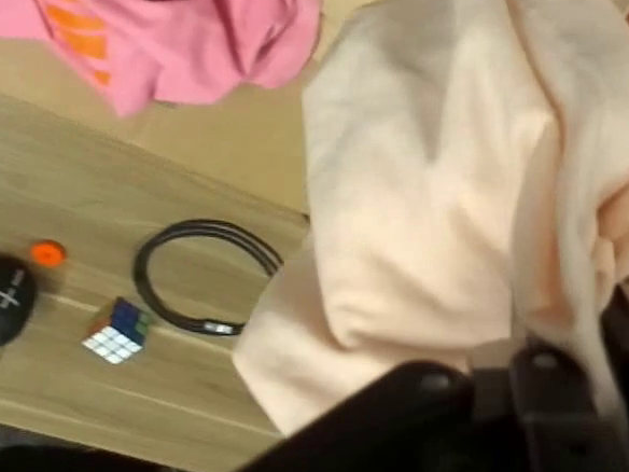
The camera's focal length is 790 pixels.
From the point at (358, 226), how far is the point at (39, 365)?
[A] 222 centimetres
[B] 125 centimetres
=> [B]
From the point at (355, 133), how far is the point at (183, 183)?
[A] 56 centimetres
[B] 34 centimetres
[C] 91 centimetres
[D] 21 centimetres
=> [C]
From the point at (26, 58), how far is the point at (171, 383)?
[A] 54 centimetres
[B] 78 centimetres
=> [B]
Find the depth of the point at (39, 365).
[A] 555 centimetres
[B] 1143 centimetres
[C] 269 centimetres
[D] 131 centimetres
=> [D]
Nearer to camera: the point at (171, 383), or the point at (26, 58)?
[A] the point at (171, 383)
[B] the point at (26, 58)
=> [B]
The point at (355, 133) — depth?
[A] 30 centimetres
[B] 16 centimetres
[C] 8 centimetres
[D] 57 centimetres
=> [B]
Between the point at (484, 85) and the point at (183, 183), which is nearer the lens?
[A] the point at (484, 85)
[B] the point at (183, 183)
=> [A]
From where this photo was taken, how far away is the point at (358, 226)?
[A] 47 centimetres
[B] 27 centimetres
[C] 16 centimetres
[D] 9 centimetres
=> [C]
